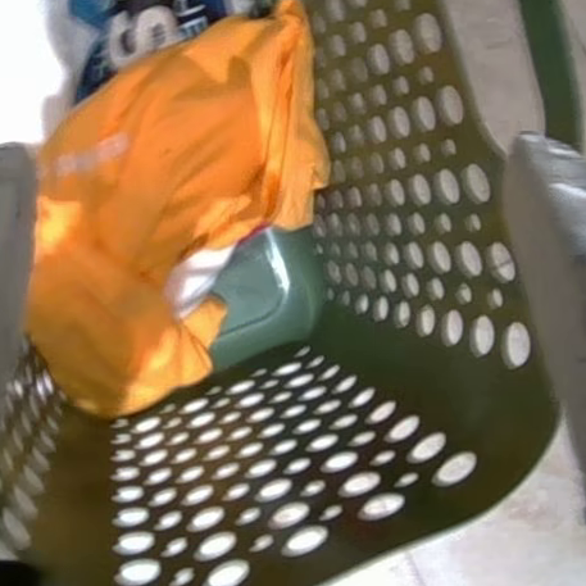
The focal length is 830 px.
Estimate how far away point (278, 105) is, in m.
0.511
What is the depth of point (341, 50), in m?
0.514
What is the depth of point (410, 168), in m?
0.462
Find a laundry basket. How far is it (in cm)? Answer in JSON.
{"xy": [196, 507], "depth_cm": 41.9}
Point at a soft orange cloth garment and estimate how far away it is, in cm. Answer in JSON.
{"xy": [185, 163], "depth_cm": 49.9}
